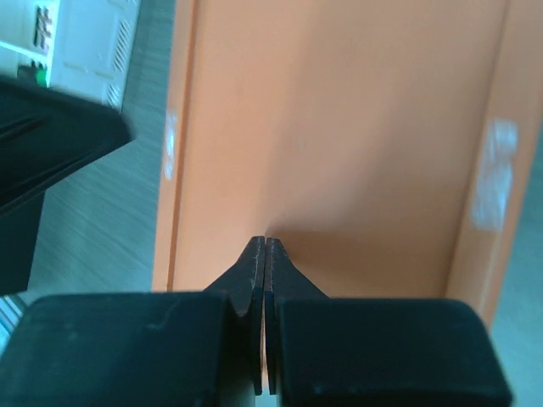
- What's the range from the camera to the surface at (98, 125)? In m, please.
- 0.142 metres.
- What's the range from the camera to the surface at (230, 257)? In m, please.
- 0.165 metres.
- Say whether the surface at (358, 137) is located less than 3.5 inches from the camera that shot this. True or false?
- False.
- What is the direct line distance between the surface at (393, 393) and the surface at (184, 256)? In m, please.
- 0.160 metres.
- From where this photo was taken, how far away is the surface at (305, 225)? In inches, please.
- 5.7 inches.
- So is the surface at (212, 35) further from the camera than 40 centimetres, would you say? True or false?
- False.
